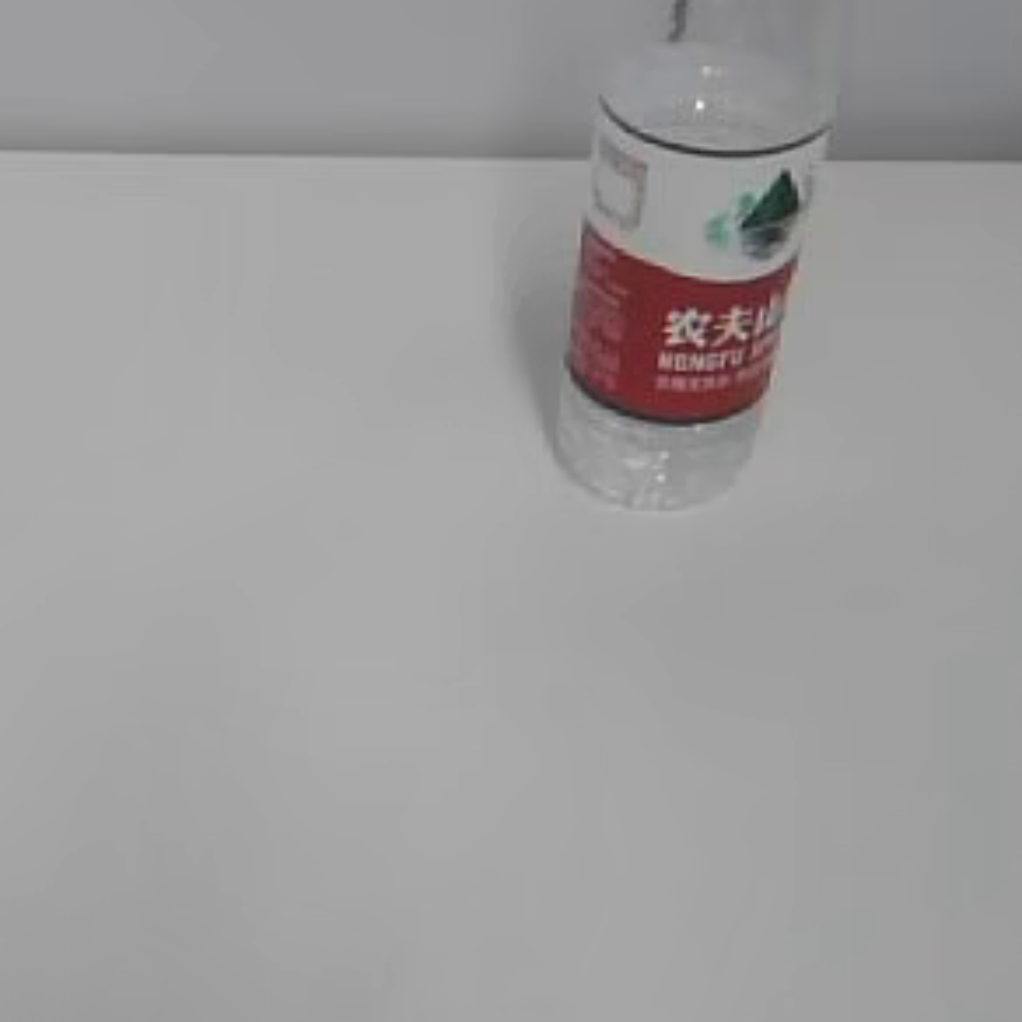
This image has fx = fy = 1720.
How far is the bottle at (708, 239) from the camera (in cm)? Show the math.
Real span ~ 5.8 cm
Opposite edges: (587, 217), (793, 255)
Span in the image = sqrt((793 - 587)**2 + (255 - 217)**2) = 209 px
Distance from the camera = focal length * real span / span in the image = 1720 * 5.8 / 209 = 47.7 cm
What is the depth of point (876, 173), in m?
0.703
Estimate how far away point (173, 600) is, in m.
0.518
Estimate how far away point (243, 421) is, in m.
0.582
